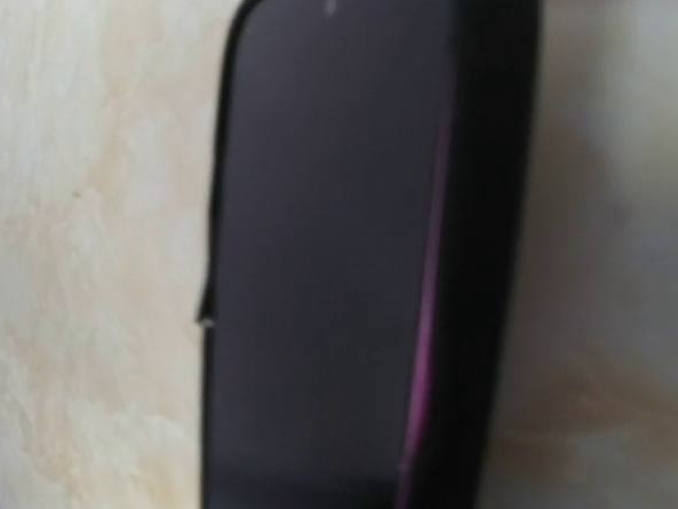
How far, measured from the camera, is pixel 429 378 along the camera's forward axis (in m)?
0.090

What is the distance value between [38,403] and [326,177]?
209 millimetres

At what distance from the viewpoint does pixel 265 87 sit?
4.54 inches

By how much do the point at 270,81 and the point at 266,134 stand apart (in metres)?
0.011

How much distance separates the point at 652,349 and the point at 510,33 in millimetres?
49

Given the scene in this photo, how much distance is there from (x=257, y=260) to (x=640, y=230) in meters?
0.073

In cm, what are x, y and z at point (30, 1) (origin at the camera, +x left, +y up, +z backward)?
(13.8, 11.3, -23.1)

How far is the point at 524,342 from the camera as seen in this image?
0.277 ft

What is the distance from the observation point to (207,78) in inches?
5.35

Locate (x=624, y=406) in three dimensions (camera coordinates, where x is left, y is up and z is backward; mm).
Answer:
(-39, -21, -74)

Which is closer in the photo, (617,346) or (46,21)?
(617,346)

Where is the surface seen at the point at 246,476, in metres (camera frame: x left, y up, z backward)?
(0.021, -0.050, -0.126)

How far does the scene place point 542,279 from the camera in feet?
0.269

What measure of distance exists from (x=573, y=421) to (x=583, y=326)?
0.014 m

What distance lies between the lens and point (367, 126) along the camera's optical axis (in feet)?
0.317

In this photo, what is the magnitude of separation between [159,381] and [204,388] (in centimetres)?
3.0

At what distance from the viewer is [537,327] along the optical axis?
0.083m

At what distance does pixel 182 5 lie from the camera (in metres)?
0.143

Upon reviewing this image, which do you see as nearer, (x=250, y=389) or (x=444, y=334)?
(x=444, y=334)

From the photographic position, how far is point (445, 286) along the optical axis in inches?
3.51

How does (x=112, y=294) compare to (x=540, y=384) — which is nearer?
(x=540, y=384)

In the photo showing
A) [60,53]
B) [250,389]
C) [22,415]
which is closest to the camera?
[250,389]

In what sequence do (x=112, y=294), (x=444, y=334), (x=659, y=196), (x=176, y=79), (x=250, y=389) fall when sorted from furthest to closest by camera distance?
(x=112, y=294) → (x=176, y=79) → (x=250, y=389) → (x=444, y=334) → (x=659, y=196)
